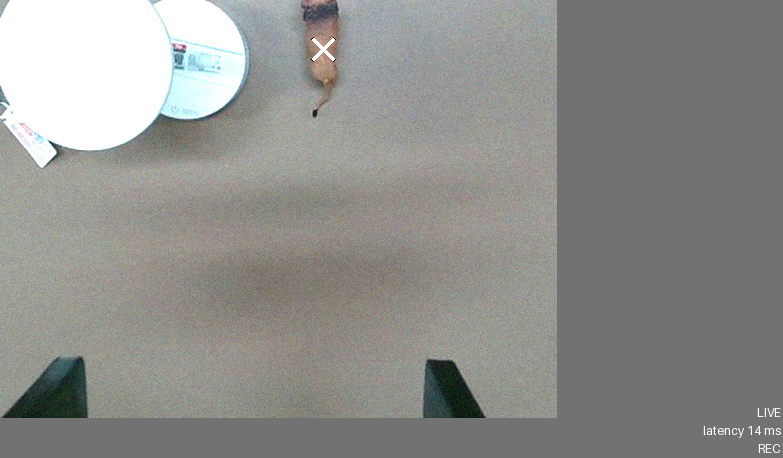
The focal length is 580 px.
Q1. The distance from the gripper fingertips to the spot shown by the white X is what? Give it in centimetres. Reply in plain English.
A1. About 41.2 centimeters from the spot shown by the white X.

